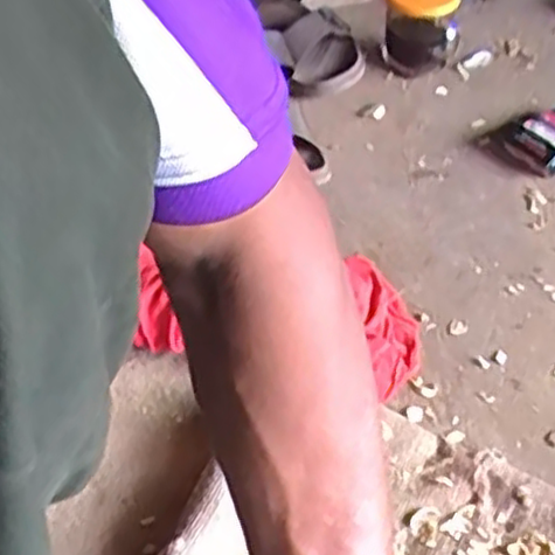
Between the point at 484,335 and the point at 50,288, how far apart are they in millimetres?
536

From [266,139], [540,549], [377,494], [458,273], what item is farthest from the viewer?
[458,273]

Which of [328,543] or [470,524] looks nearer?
[328,543]

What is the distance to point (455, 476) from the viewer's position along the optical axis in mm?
571

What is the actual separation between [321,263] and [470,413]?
342 millimetres

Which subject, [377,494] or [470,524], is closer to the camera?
[377,494]

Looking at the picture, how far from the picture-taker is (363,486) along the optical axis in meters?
0.338

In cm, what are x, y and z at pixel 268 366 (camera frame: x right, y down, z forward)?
(-0.3, 3.4, 31.6)

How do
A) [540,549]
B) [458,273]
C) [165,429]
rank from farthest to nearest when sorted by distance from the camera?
[458,273], [165,429], [540,549]

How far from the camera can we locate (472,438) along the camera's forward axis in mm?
598

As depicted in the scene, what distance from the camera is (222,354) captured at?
0.328 m

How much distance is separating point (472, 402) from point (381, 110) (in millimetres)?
341

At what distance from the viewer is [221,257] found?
30.9 cm

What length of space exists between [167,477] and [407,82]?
1.667 feet

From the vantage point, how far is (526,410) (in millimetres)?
617

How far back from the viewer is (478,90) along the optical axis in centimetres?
86.9

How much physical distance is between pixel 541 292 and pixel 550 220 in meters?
0.087

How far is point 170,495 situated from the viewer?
566 millimetres

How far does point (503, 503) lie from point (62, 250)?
463mm

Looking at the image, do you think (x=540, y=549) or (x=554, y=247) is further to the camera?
(x=554, y=247)

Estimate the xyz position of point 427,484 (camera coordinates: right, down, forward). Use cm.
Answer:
(10.4, 14.4, 57.0)

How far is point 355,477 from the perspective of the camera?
335mm

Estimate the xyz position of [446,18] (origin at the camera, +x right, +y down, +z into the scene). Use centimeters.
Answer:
(16.3, -24.9, 79.6)
